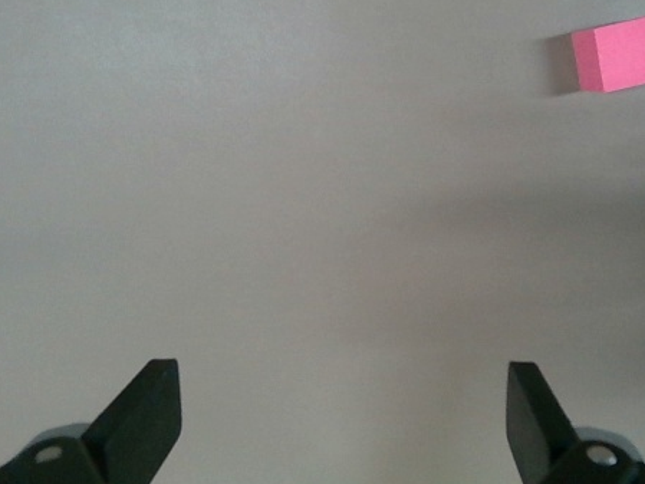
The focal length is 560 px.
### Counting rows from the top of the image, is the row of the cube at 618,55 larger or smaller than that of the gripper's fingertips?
smaller

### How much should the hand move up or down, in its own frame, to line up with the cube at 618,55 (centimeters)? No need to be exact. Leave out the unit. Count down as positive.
-15

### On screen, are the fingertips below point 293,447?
no

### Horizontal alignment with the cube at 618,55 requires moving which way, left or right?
right

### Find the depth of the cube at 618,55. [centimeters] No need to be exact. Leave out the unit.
50

